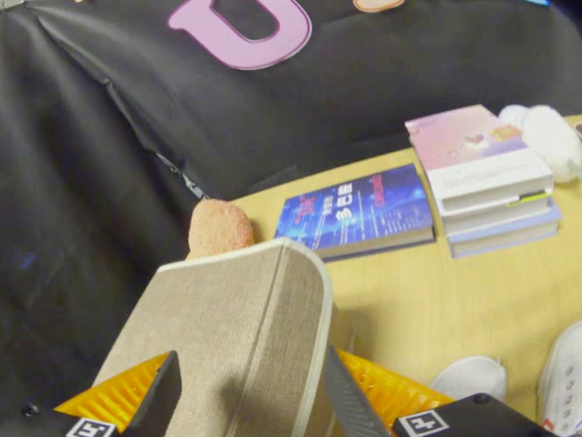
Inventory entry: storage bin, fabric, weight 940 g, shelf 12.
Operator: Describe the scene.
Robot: A gripper with orange fingers is near a beige fabric-covered object over a light wooden table. On the table are a blue book, a stack of books, white shoes and a couple of soft-looking items. A black sheet with colourful shapes on it hangs behind.
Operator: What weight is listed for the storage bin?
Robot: The listed weight is 940 g.
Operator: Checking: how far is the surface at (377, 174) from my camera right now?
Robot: Roughly 496 mm.
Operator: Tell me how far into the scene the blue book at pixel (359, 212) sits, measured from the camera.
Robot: Roughly 437 mm.
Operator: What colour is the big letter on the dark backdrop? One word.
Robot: Purple
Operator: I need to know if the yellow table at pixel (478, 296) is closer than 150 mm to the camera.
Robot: No.
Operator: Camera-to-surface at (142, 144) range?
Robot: Roughly 810 mm.
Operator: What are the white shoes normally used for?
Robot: Wearing on the feet
